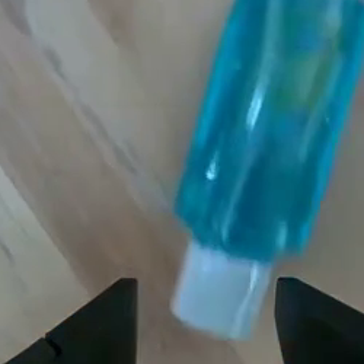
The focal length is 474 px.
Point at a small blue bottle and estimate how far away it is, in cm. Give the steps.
Position in the image: (274, 120)
Opposite edges: (193, 135), (329, 176)
Size in pixels = √((329 - 193)² + (176 - 135)²) = 142 px
Real size ≈ 3.6 cm
Distance = focal length × real size / size in pixels = 474 × 3.6 / 142 = 12.0 cm
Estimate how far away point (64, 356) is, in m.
0.069
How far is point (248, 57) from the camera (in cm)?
11.6
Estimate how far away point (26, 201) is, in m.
0.133
